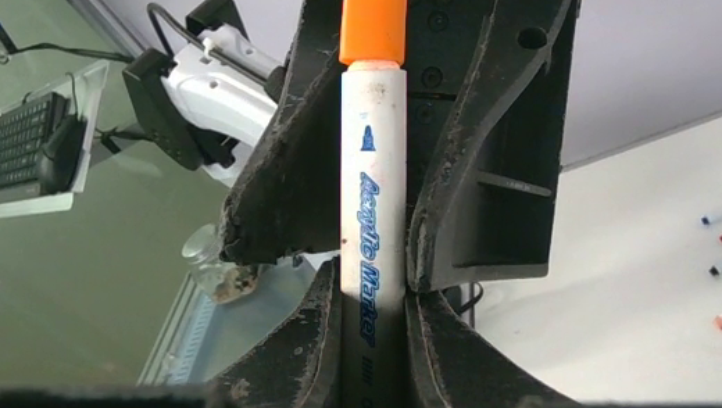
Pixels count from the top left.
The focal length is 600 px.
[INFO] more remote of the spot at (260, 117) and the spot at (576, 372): The spot at (576, 372).
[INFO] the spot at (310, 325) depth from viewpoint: 101 mm.
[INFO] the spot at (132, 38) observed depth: 795 mm.
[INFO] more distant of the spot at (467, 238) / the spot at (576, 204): The spot at (576, 204).
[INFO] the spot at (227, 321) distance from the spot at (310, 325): 896 mm.
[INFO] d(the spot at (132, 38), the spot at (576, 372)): 673 mm.
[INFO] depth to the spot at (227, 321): 958 mm.
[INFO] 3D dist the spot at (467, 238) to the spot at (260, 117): 270 mm.
